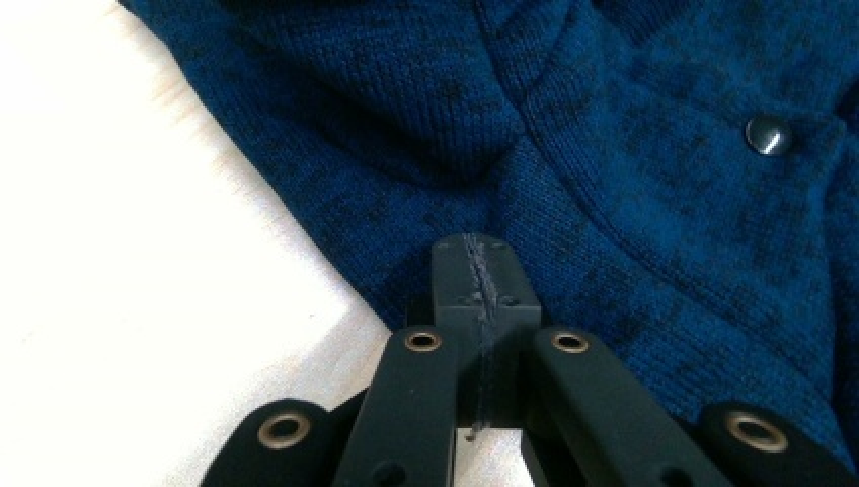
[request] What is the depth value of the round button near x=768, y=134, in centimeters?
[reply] ~12.8cm
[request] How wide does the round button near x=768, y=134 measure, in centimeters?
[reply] ~1.4cm
